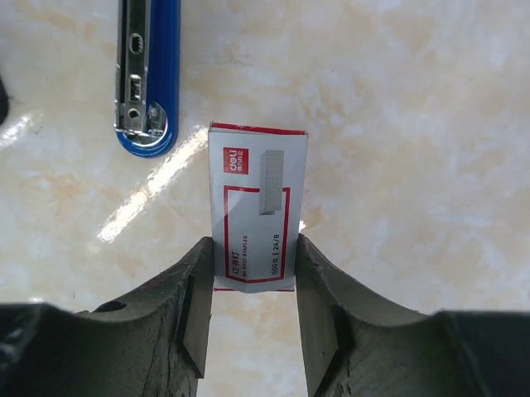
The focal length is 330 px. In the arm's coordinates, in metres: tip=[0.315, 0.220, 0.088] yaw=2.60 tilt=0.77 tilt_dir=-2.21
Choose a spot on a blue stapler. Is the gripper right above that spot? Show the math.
Blue stapler: at (146, 120)
Going straight down, the gripper lands at: (256, 245)
Error right in the picture ≈ -0.059 m
Error up in the picture ≈ 0.060 m
Picture right, in the arm's axes = (cos(yaw), sin(yaw)) = (cos(2.60), sin(2.60)) = (-0.857, 0.516)
Picture up, in the arm's axes = (-sin(yaw), cos(yaw)) = (-0.516, -0.857)
Move = error right · picture right + error up · picture up = -0.059 · (-0.857, 0.516) + 0.060 · (-0.516, -0.857) = (0.020, -0.082) m
Target = tip + move = (0.315, 0.220) + (0.020, -0.082) = (0.335, 0.138) m
Length of the move = √(0.020² + (-0.082)²) = 0.084 m
Lined up (within 0.02 m)? 0.084 ≥ 0.02, so no
